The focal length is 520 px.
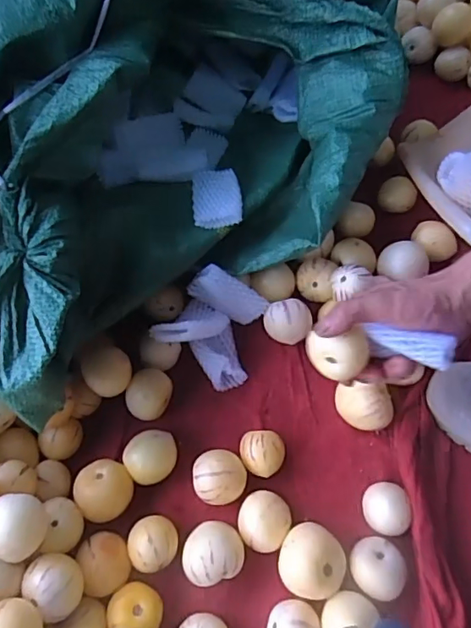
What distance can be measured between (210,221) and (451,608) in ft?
1.34

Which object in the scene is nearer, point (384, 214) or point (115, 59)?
point (115, 59)

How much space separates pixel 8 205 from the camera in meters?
0.43

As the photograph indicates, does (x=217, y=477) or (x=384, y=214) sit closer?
(x=217, y=477)

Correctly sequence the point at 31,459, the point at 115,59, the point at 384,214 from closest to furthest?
1. the point at 115,59
2. the point at 31,459
3. the point at 384,214

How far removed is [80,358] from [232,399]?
6.60 inches

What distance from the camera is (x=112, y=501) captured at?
50.8 cm

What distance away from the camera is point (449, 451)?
541 millimetres

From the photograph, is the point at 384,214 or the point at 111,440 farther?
the point at 384,214

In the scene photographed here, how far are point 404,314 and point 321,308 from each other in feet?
0.65

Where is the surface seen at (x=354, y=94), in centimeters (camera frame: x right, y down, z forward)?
(13.4, -24.8, 55.6)

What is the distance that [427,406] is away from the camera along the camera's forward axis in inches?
21.82

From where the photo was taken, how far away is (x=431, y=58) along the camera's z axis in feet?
2.58

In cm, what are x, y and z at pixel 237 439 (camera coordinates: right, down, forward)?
(0.1, 12.7, 55.5)

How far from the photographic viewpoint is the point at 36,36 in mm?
455

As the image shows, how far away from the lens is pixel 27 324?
16.62 inches

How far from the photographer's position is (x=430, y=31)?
753mm

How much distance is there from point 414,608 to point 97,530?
292mm

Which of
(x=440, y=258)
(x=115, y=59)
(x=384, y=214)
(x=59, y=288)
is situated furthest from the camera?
(x=384, y=214)

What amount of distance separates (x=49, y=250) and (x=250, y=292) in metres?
0.22

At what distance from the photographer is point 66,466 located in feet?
1.80

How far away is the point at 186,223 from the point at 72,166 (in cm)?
13.8

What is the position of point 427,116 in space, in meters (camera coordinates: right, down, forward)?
(0.274, -0.283, 0.710)
